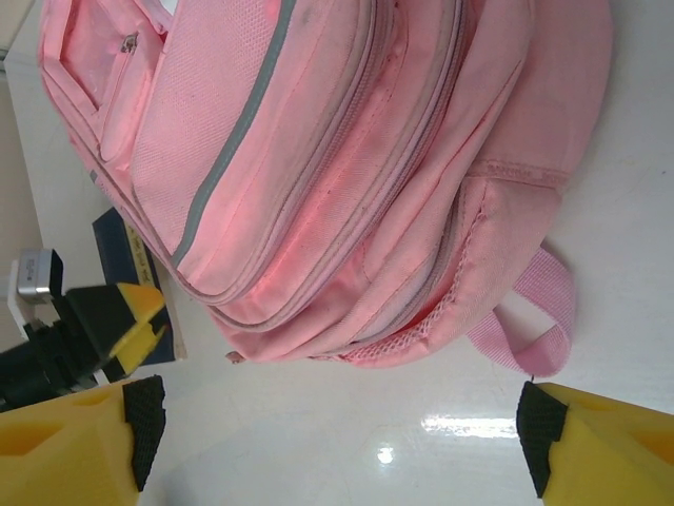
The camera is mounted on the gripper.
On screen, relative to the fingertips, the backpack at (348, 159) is higher.
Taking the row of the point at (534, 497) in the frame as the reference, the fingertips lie above it.
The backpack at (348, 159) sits 12 centimetres from the gripper's fingertips.
